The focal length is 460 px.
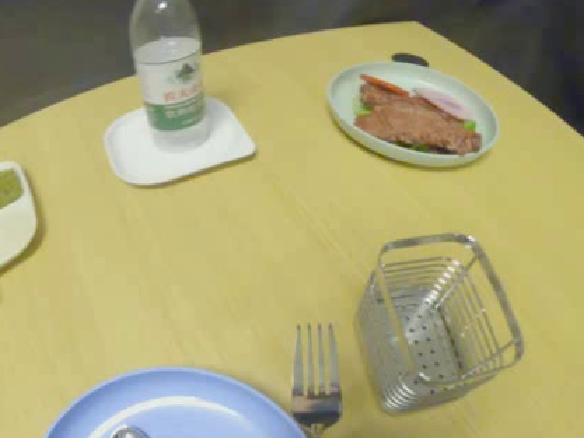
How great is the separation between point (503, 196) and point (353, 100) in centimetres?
21.8

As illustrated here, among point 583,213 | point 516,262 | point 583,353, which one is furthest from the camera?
point 583,213

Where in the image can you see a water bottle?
(167, 56)

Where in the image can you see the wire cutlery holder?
(437, 322)

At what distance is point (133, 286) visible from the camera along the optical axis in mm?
363

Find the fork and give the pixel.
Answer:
(315, 385)

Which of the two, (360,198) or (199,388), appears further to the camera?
(360,198)

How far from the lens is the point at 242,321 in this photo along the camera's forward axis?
1.136ft

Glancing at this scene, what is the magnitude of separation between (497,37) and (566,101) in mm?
239

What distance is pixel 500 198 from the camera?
466mm

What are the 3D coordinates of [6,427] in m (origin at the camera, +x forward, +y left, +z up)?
(0.268, 0.227, -0.164)

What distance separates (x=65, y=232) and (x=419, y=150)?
1.205 feet

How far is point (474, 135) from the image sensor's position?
1.518 feet

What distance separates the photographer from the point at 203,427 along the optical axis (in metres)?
0.276

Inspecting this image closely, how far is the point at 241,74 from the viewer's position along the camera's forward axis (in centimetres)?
59.4

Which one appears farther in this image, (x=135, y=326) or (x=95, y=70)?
(x=95, y=70)

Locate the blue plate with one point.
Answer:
(220, 434)

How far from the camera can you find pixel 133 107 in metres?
0.536

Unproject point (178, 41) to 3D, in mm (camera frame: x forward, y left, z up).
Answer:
(373, 100, 186)

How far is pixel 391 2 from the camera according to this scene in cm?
74.8

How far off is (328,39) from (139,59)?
39.7 centimetres
